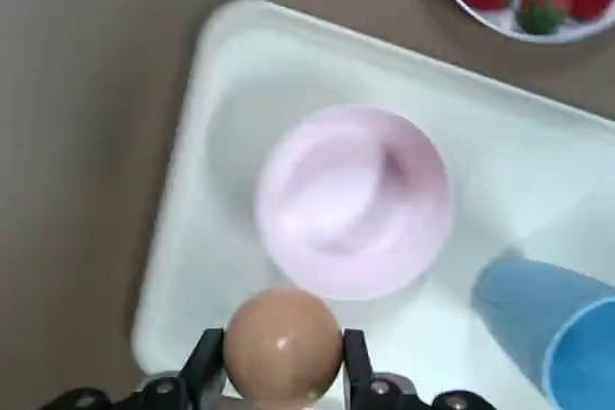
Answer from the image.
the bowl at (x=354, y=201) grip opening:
11.6 cm
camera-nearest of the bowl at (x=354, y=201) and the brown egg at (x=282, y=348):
The brown egg
